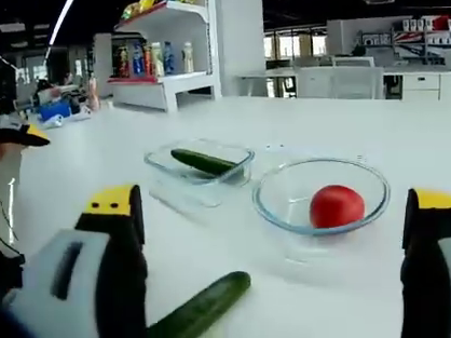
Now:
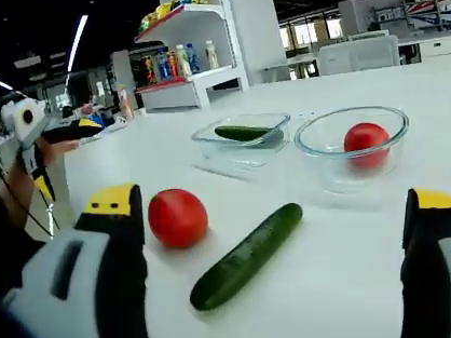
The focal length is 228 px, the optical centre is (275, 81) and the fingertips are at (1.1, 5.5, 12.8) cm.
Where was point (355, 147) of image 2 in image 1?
[322, 219]
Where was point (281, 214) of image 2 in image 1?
[226, 284]
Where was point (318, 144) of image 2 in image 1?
[281, 198]
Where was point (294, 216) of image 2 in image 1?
[240, 286]
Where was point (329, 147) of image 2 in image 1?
[292, 200]
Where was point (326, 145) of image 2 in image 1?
[289, 197]
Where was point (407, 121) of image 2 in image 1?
[388, 192]
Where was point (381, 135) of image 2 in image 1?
[355, 204]
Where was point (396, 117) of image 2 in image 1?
[376, 182]
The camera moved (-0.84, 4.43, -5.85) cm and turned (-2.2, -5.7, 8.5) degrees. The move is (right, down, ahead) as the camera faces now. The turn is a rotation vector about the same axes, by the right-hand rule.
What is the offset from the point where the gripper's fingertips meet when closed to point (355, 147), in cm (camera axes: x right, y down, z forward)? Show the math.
In image 1: (322, 219)
Lens distortion: too large to triangulate
Depth ~ 28.4 cm
Right of the camera ~ 10.8 cm
Down from the camera ~ 8.8 cm
Offset = (right, down, depth) - fingertips = (10.8, 8.8, 28.4) - (1.1, 5.5, 12.8) = (9.7, 3.3, 15.6) cm
Would closing now pinch that exact spot? no
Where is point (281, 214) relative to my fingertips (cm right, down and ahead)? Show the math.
In image 1: (226, 284)
Lens distortion: too large to triangulate
Depth ~ 20.9 cm
Right of the camera ~ 0.6 cm
Down from the camera ~ 13.8 cm
Offset = (right, down, depth) - fingertips = (0.6, 13.8, 20.9) - (1.1, 5.5, 12.8) = (-0.5, 8.3, 8.1) cm
Would closing now pinch that exact spot? no
